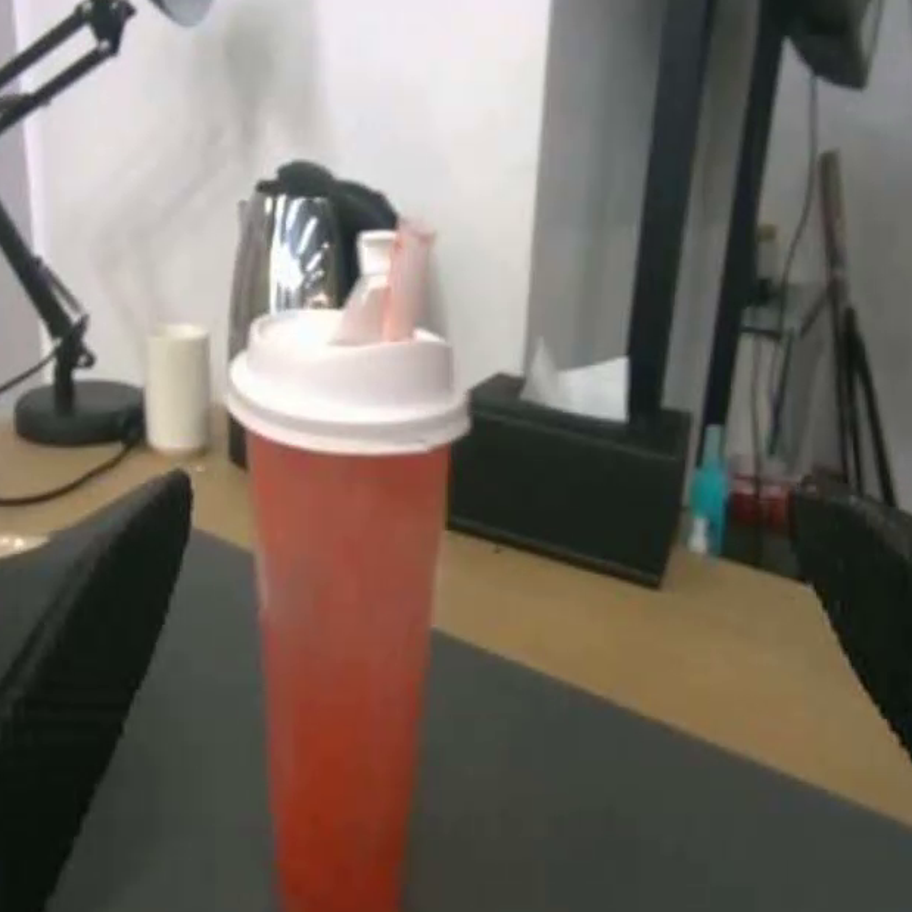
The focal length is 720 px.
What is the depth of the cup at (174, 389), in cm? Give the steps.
Actual size ≈ 6.6 cm
Edge pixels: (145, 389), (208, 389)
Size in pixels = 208 − 145 = 63 px
Depth = focal length × actual size ÷ size in pixels = 720 × 6.6 ÷ 63 = 75.4 cm
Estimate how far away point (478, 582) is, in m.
0.594
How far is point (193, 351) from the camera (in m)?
0.752
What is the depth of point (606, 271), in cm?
84.4
